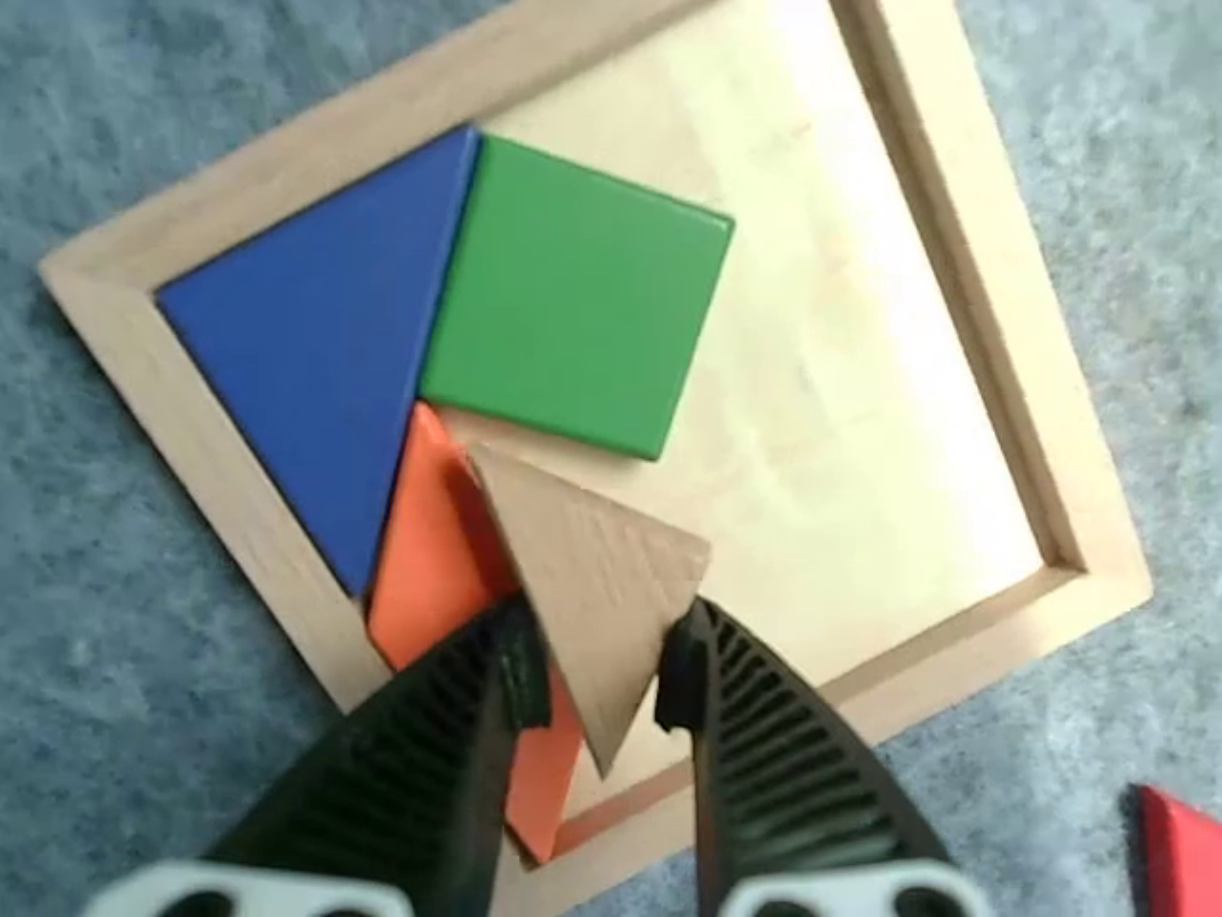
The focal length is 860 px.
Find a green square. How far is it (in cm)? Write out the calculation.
Location: (583, 272)
Edges: (533, 425), (610, 177)
Size in pixels = sqrt((610 - 533)^2 + (425 - 177)^2) = 260 px
Actual size: about 3.5 cm
Depth = focal length * actual size / size in pixels = 860 * 3.5 / 260 = 11.6 cm
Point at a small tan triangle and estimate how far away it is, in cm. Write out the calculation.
Location: (608, 574)
Edges: (535, 611), (705, 542)
Size in pixels = sqrt((705 - 535)^2 + (611 - 542)^2) = 183 px
Actual size: about 2.4 cm
Depth = focal length * actual size / size in pixels = 860 * 2.4 / 183 = 11.3 cm
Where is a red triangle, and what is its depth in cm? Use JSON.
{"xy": [1180, 835], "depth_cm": 15.5}
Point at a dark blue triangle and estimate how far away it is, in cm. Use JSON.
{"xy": [308, 323], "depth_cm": 11.4}
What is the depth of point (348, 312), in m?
0.114
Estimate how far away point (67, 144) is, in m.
0.113
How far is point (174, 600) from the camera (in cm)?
12.8
